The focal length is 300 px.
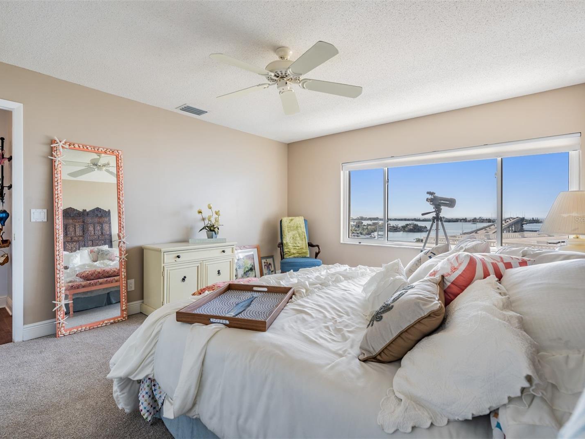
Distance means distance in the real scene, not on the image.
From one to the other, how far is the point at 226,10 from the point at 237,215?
10.2ft

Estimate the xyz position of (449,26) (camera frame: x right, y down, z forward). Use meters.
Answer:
(1.13, -1.39, 2.22)

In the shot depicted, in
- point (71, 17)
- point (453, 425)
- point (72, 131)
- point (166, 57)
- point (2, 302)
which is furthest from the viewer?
point (2, 302)

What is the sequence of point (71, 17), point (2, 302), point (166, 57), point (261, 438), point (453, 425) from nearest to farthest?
point (453, 425), point (261, 438), point (71, 17), point (166, 57), point (2, 302)

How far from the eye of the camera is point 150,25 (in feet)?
7.01

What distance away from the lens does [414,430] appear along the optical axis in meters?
0.89

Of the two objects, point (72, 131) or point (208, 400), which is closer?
point (208, 400)

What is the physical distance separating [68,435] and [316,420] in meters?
1.50

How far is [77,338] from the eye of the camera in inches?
110

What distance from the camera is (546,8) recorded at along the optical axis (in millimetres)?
2047

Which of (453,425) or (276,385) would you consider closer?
(453,425)

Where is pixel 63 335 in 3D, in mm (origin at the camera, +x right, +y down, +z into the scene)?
(-2222, 1118, 2843)

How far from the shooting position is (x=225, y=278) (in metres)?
3.94

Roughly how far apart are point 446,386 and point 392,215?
153 inches

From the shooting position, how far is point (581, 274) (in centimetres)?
101

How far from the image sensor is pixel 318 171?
5234 millimetres

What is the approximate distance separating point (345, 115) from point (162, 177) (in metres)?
2.52

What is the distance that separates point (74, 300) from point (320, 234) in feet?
11.6

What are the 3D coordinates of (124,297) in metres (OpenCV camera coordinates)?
(-1.88, 0.87, 3.30)

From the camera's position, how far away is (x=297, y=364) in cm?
114

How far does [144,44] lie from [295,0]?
127 cm

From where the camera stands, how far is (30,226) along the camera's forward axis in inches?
110

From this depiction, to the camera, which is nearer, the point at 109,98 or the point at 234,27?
the point at 234,27
